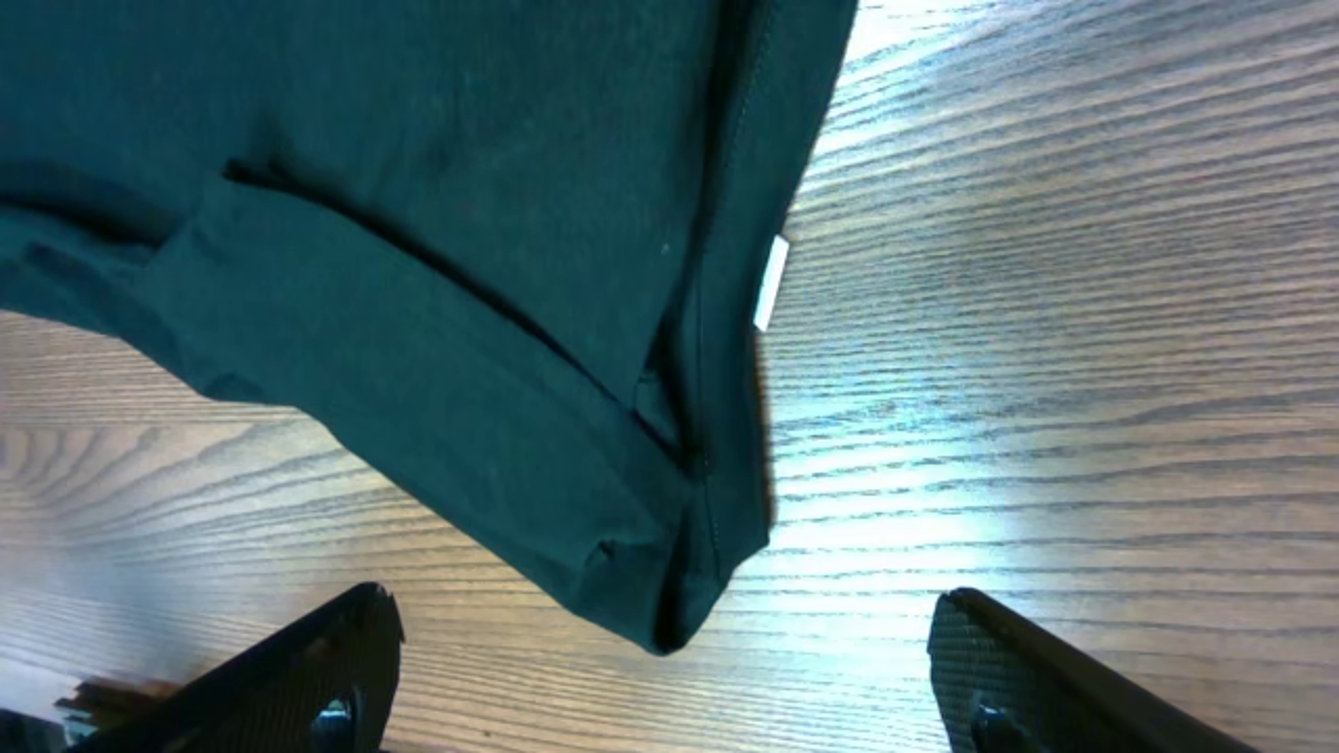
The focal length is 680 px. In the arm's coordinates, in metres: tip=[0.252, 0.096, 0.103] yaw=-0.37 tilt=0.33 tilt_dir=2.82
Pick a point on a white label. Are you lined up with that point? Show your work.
White label: pixel (779, 241)
Where the gripper would land: (798, 334)
Offset right in the image ≈ -0.007 m
Offset up in the image ≈ 0.026 m
Image right, in the arm's axes = (cos(yaw), sin(yaw)) = (cos(-0.37), sin(-0.37)) = (0.932, -0.362)
Image up, in the arm's axes = (-sin(yaw), cos(yaw)) = (0.362, 0.932)
Move = offset right × image right + offset up × image up = -0.007 × (0.932, -0.362) + 0.026 × (0.362, 0.932) = (0.003, 0.027) m
New position = tip + move = (0.252, 0.096) + (0.003, 0.027) = (0.255, 0.123) m
Length of the move = √(0.003² + 0.027²) = 0.027 m
Lined up (within 0.02 m)? 0.027 ≥ 0.02, so no
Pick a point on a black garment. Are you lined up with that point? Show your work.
Black garment: pixel (411, 210)
Where the gripper would land: (798, 334)
Offset right in the image ≈ -0.122 m
Offset up in the image ≈ 0.028 m
Image right, in the arm's axes = (cos(yaw), sin(yaw)) = (cos(-0.37), sin(-0.37)) = (0.932, -0.362)
Image up, in the arm's axes = (-sin(yaw), cos(yaw)) = (0.362, 0.932)
Move = offset right × image right + offset up × image up = -0.122 × (0.932, -0.362) + 0.028 × (0.362, 0.932) = (-0.104, 0.070) m
New position = tip + move = (0.252, 0.096) + (-0.104, 0.070) = (0.148, 0.166) m
Length of the move = √((-0.104)² + 0.070²) = 0.125 m
Lined up (within 0.02 m)? 0.125 ≥ 0.02, so no
